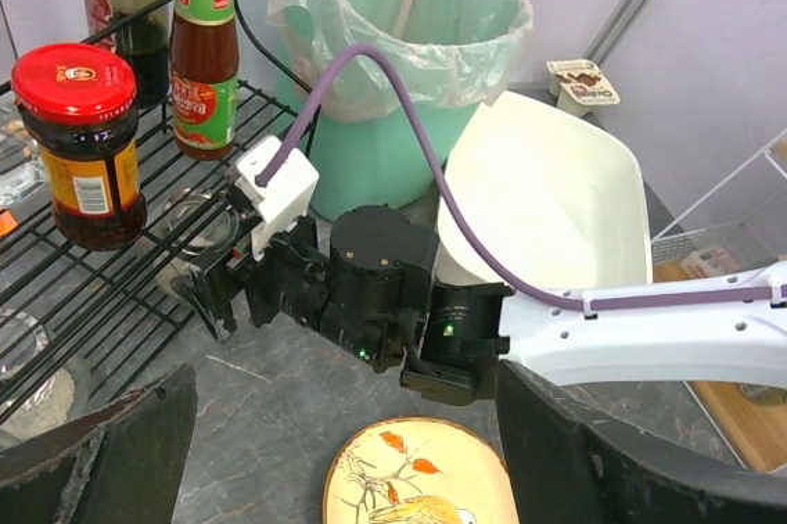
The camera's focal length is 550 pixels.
[request] If a divider were set up midway between the sauce bottle @ 202,27 and the red-lidded jar, which compartment would the red-lidded jar end up in, from the camera's view: right or left?
[reply] Left.
[request] To get rid of the sauce bottle @ 202,27 with a single half-width crop, which side should I cut away, left or right?
[reply] Left.
[request] A hand reaching in from which edge of the photo is less likely to knock the red-lidded jar, right or left?
[reply] Right.
